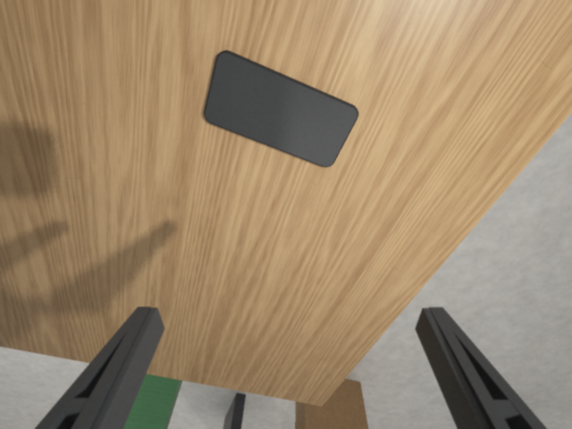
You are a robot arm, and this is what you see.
Operator: hmm, the phone near (x=277, y=110)... left of my hand or right?
Robot: left
Operator: What's the lateral misalignment of the spot at (x=63, y=78) relative to the jaws in inches?
Robot: 9.3 to the left
Operator: How much further along its pointing direction must the tool tip go to reach the level of the phone near (x=277, y=110) in inches? Number only.
Robot: 10.2
Operator: Tell me the gap between the fingertips and the spot at (x=323, y=0). (Unit: inches) Number only.
Robot: 11.2
